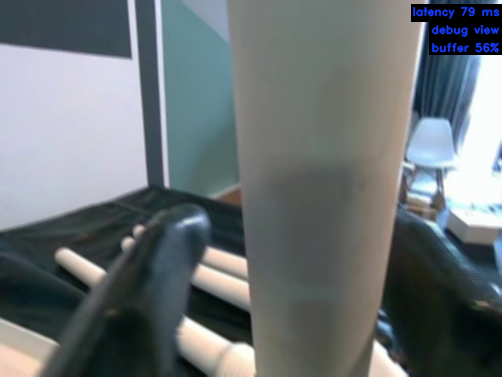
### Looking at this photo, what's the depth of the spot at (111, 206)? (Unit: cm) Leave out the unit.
70.5

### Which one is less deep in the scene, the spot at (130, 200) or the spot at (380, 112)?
spot at (380, 112)

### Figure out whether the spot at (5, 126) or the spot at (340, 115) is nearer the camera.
spot at (340, 115)

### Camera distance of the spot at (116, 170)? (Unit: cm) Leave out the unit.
80.8

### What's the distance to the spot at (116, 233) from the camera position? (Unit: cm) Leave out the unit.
58.3

